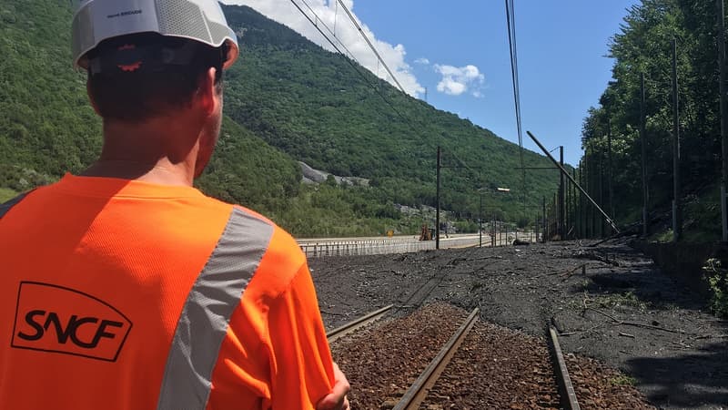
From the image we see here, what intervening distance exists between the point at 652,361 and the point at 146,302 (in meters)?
10.5

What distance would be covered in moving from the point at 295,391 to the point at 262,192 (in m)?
76.2

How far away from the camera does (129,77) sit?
1.43 meters

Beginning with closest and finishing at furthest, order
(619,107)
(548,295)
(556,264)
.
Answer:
(548,295) → (556,264) → (619,107)

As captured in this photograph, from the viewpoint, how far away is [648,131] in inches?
1924

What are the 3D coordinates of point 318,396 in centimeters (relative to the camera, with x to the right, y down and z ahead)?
(-11, 44, 135)

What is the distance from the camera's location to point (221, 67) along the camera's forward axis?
62.2 inches

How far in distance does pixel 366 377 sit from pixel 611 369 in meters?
4.10

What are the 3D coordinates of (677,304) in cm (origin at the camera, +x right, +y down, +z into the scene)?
(825, 262, 1548)

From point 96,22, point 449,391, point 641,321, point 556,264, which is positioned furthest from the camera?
point 556,264

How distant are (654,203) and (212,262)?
182 feet

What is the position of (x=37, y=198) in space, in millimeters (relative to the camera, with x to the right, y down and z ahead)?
(-762, -16, 1373)

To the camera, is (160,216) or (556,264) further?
(556,264)

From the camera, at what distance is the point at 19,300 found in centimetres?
125

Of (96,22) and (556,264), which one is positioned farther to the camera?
(556,264)

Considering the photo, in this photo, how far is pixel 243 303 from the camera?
1.23 m

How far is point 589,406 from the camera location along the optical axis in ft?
23.9

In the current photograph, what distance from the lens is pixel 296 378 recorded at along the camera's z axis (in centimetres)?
129

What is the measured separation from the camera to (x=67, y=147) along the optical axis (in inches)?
2119

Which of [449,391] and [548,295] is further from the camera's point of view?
[548,295]

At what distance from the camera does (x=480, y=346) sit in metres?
11.3

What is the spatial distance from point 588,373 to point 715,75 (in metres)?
29.8

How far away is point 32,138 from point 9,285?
60.1 m
